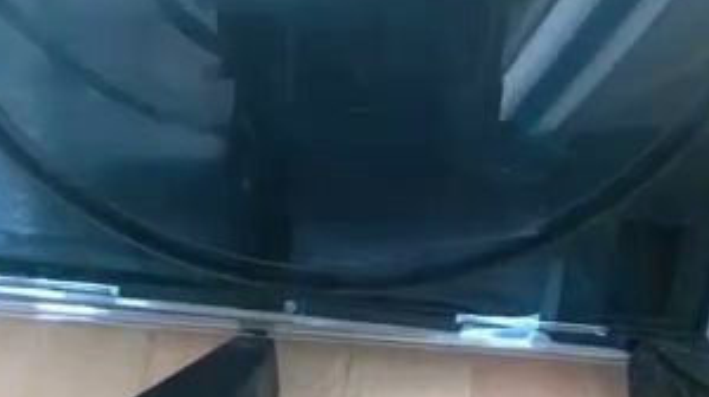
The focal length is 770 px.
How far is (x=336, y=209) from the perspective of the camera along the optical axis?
103 millimetres

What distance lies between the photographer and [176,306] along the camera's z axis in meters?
0.102

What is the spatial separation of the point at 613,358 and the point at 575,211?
21 millimetres

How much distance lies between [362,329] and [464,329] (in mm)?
14

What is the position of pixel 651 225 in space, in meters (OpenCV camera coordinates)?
(0.040, 0.004, 0.102)

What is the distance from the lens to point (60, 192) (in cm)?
10.3

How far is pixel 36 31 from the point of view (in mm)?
101

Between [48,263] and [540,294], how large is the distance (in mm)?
66

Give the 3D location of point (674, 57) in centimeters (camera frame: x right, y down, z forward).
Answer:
(4.1, -1.8, 9.9)

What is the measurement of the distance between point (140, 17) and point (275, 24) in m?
0.017

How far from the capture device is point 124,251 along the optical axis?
10.3cm

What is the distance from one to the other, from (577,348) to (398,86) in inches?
1.69

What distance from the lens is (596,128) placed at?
0.100 m

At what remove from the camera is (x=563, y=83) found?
0.099m

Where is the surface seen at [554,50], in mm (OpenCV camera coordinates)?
(26, -19, 99)

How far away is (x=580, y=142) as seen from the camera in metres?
0.100

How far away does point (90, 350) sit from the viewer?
0.101 meters

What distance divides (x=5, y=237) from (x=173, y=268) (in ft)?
0.074
